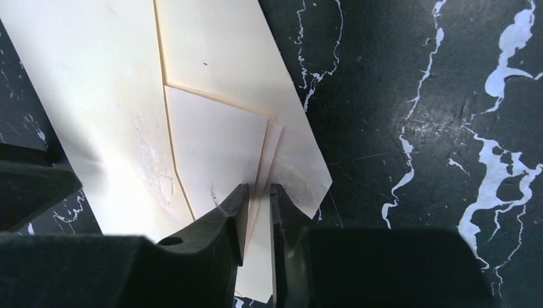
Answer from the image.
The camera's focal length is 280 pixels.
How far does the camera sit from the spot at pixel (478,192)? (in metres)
It's 0.122 metres away.
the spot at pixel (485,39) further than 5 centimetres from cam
yes
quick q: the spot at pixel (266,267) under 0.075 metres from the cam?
no
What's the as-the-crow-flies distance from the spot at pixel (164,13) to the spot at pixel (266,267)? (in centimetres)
Best guess: 15.6 centimetres.
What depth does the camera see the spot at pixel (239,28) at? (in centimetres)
11.6 centimetres, roughly.
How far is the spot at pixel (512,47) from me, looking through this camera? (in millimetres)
The camera is 95 millimetres from the spot at pixel (512,47).
